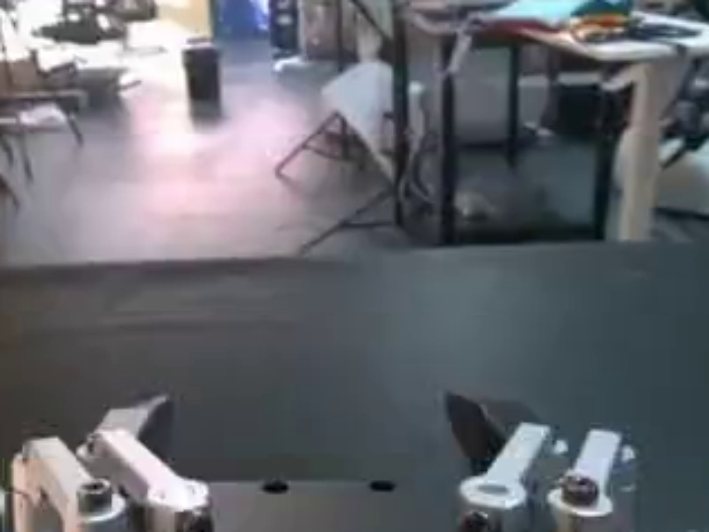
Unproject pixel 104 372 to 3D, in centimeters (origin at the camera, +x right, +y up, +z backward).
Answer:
(-16.9, -7.2, -48.0)

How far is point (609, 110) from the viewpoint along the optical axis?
7.765ft

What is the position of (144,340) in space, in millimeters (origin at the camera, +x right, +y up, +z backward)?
(-152, -54, -514)

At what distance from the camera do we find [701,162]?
9.180 ft

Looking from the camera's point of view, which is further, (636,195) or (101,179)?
(101,179)

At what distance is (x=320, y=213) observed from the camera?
3.063m

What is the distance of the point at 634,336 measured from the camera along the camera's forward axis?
0.499 m

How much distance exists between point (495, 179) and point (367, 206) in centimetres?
73.5

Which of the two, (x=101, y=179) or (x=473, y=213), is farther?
(x=101, y=179)

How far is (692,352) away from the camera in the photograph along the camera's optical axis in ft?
1.569

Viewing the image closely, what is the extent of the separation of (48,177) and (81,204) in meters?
0.592

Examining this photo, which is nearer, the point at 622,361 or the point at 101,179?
the point at 622,361

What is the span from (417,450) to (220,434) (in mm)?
111

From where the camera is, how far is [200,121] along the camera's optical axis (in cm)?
466.7

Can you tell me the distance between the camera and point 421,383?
1.504 feet

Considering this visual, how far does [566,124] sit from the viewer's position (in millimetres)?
4090

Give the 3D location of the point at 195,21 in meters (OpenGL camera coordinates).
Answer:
(-1.429, 2.188, -6.334)

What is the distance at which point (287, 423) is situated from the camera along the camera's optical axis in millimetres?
424

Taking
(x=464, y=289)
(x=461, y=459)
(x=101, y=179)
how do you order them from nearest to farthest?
(x=461, y=459) < (x=464, y=289) < (x=101, y=179)

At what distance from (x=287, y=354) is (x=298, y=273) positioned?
0.407ft

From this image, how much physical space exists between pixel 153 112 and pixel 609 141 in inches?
138.53

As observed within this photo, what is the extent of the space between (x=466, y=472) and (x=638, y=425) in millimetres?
103

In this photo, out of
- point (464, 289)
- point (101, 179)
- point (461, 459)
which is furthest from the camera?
point (101, 179)
